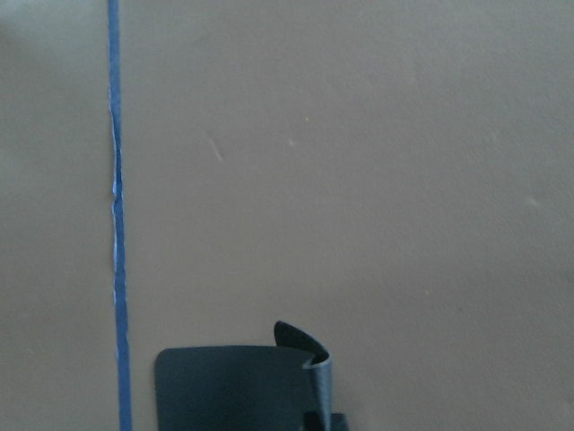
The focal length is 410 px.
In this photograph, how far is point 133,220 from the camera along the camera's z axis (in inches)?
10.16

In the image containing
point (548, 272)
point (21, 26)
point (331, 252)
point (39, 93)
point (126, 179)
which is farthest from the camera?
point (21, 26)

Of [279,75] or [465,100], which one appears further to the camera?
[279,75]

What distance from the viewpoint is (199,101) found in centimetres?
24.4

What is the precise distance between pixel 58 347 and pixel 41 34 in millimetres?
235

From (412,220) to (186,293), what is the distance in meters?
0.13

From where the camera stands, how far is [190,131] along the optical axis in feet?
0.80

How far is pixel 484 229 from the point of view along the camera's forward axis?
0.17 metres

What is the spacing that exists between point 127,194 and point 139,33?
0.11 m

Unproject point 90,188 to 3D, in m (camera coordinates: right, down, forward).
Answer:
(-0.133, -0.017, 0.278)

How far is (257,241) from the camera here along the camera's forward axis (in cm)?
21.8

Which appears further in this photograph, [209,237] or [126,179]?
[126,179]

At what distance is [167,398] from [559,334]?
7.50 inches

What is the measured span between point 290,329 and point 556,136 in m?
0.14

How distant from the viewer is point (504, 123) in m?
0.17

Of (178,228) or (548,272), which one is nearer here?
(548,272)

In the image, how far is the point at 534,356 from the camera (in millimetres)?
160

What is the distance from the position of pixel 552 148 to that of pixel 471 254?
0.05m

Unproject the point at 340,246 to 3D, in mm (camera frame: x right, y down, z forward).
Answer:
(25, 15, 198)

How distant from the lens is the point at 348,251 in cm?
19.6

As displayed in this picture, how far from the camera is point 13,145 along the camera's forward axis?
12.61 inches

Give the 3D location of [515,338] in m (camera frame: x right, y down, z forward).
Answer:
(0.090, 0.049, 0.164)

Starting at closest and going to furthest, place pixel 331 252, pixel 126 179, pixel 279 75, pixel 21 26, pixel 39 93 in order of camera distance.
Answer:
pixel 331 252, pixel 279 75, pixel 126 179, pixel 39 93, pixel 21 26
